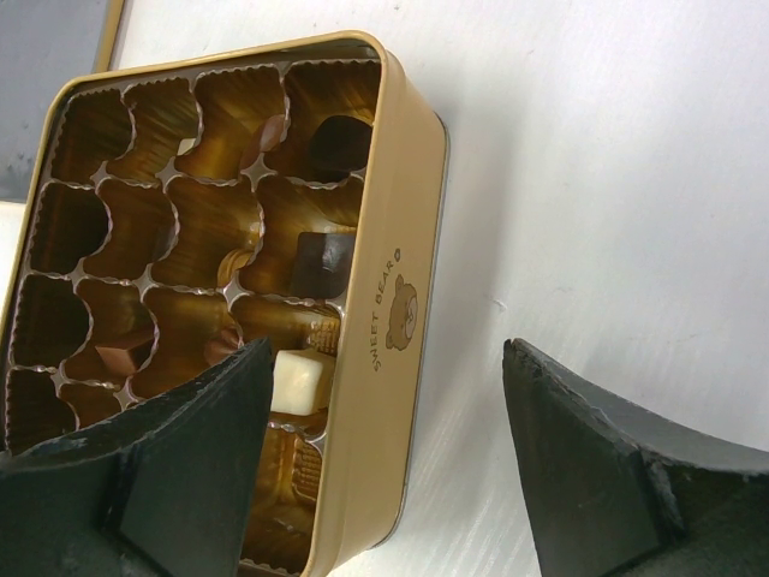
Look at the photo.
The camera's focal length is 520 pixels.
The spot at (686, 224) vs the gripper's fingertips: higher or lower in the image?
Higher
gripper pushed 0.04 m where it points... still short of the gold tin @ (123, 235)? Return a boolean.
True
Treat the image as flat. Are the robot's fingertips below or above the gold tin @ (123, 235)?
Below
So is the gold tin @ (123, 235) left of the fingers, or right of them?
left
